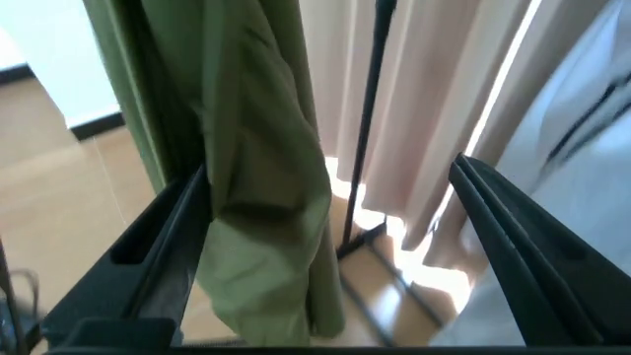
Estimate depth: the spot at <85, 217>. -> Roughly 120.8 cm
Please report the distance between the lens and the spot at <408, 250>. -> Roughly 107.4 cm
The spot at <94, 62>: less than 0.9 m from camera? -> No
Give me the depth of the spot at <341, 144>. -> Roughly 119.0 cm
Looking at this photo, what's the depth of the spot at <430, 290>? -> Roughly 99.5 cm
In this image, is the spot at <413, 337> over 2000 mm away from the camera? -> No
